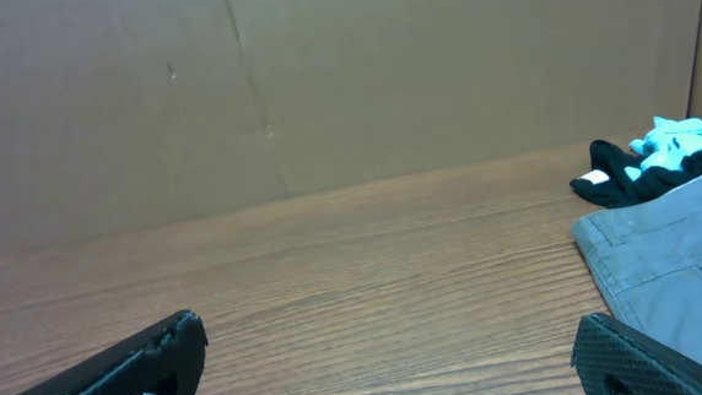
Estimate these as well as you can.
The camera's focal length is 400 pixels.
the grey trousers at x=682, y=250 lateral displacement from the jaws = 0.241 m right
distance from camera to the grey trousers = 0.325 m
